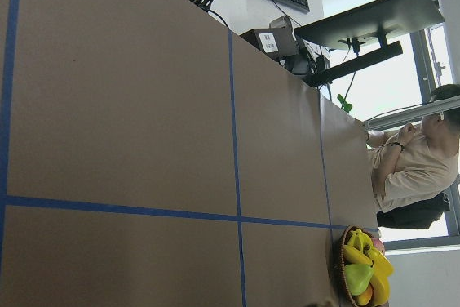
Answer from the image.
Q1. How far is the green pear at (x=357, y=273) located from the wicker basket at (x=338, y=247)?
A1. The green pear at (x=357, y=273) and the wicker basket at (x=338, y=247) sit about 3.6 inches from each other.

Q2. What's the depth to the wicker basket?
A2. From the viewpoint of this photo, the wicker basket is 39.9 inches away.

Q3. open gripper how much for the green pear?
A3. In reality, the green pear is 2.3 inches wide.

